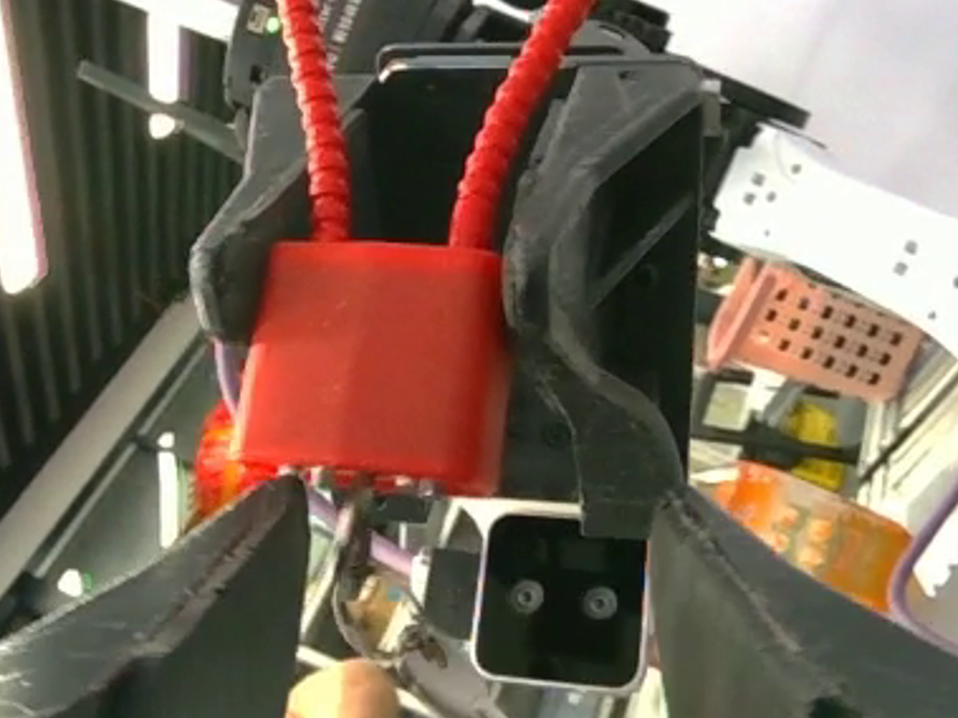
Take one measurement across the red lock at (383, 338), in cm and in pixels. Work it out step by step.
Actual size ≈ 2.9 cm
Endpoints: (364, 473), (397, 243)
Size in the image = √((397 - 364)² + (473 - 243)²) = 232 px
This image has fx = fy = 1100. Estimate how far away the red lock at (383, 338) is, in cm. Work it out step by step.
Distance = focal length × actual size / size in the image = 1100 × 2.9 / 232 = 13.8 cm
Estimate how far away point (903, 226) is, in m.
0.478
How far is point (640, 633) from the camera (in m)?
0.258
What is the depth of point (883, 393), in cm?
104.1
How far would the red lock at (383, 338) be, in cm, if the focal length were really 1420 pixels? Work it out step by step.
Distance = focal length × actual size / size in the image = 1420 × 2.9 / 232 = 17.8 cm
